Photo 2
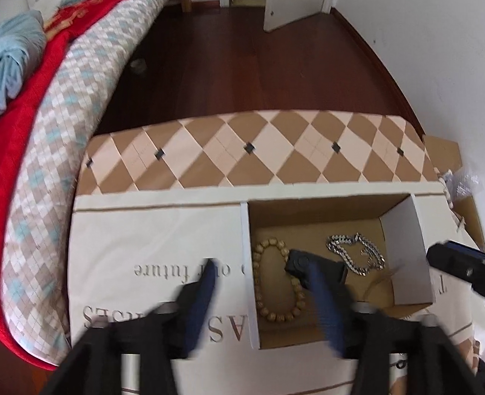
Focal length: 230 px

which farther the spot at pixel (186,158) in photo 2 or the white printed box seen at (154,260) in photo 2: The spot at pixel (186,158) in photo 2
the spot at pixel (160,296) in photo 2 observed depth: 23 centimeters
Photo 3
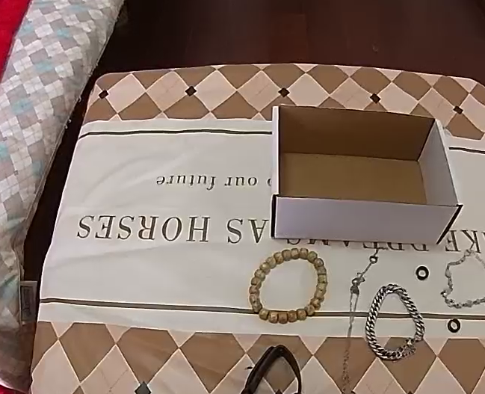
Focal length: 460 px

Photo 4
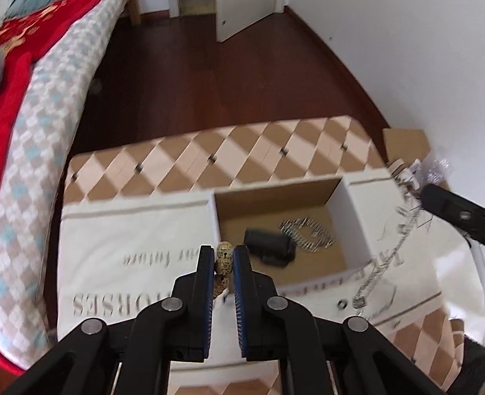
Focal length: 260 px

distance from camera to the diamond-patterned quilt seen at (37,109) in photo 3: 60 centimeters
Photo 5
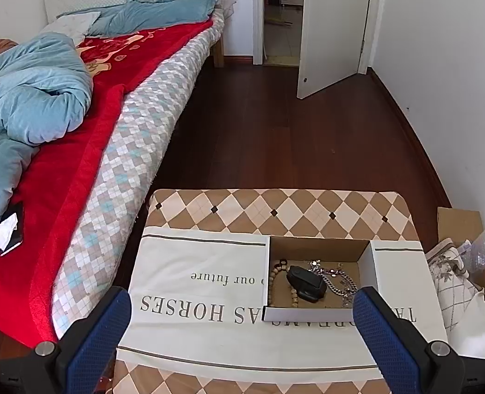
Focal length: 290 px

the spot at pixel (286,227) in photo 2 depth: 26 centimeters
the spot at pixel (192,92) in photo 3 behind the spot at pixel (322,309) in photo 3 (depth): 18 centimeters
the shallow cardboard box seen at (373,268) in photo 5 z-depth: 41 centimeters
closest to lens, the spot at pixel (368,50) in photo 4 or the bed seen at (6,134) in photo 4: The bed seen at (6,134) in photo 4
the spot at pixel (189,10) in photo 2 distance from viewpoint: 141 centimeters
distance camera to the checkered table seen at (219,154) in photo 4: 42 centimeters
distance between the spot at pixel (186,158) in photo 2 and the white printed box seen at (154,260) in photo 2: 13 centimeters
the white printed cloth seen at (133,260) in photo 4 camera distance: 33 centimeters
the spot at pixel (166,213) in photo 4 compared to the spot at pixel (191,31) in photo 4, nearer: The spot at pixel (166,213) in photo 4
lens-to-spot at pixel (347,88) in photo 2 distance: 101 centimeters
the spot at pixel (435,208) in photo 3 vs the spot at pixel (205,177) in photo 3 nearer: The spot at pixel (435,208) in photo 3
